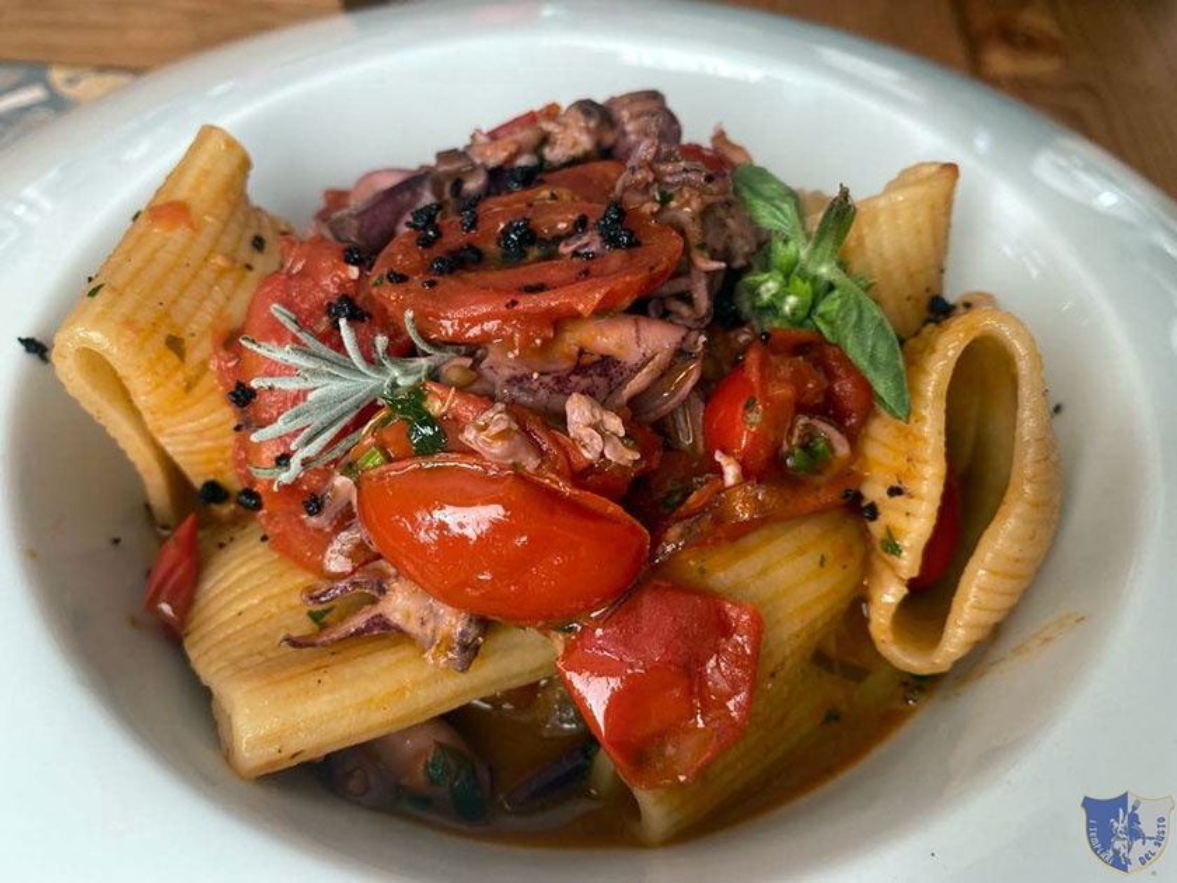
Check the length of the rigatoni pasta tube near (171,323).
(A) 31 millimeters (B) 16 millimeters (C) 58 millimeters (D) 9 millimeters
C
The rigatoni pasta tube near (171,323) — depth?
(A) 303 millimeters (B) 212 millimeters
B
